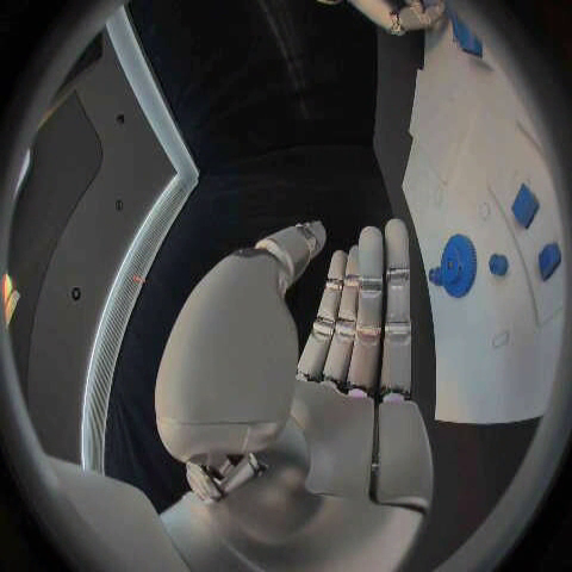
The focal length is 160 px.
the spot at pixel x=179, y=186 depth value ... 1139 mm
